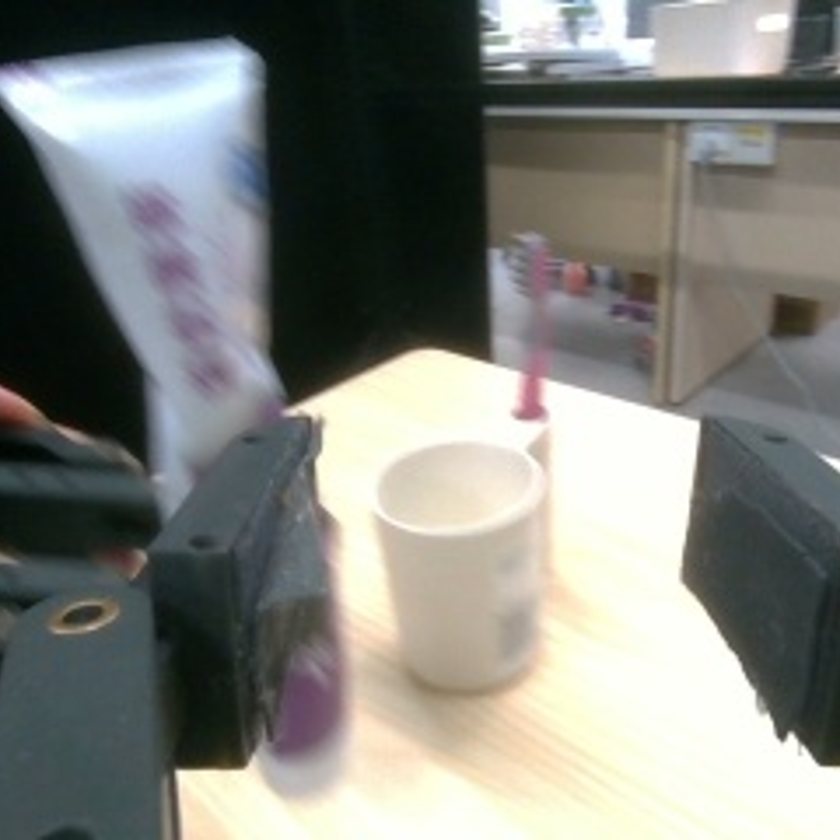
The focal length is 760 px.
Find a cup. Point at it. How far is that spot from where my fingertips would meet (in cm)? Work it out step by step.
Where the fingertips would meet: at (495, 464), depth: about 11.2 cm
Cup: at (460, 488), depth: about 37.5 cm
Ahead = object depth - fingertip depth = 37.5 - 11.2 = 26.3 cm
Right of the fingertips: about 0.3 cm
Down from the fingertips: about 2.7 cm
Straight-line distance = sqrt(ahead^2 + right^2 + down^2) = sqrt(26.3^2 + 0.3^2 + 2.7^2) = 26.4 cm
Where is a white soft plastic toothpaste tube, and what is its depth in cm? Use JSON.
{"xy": [134, 117], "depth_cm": 13.2}
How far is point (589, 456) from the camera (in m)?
0.523
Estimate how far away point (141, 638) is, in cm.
6.3
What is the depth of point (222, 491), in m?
0.080
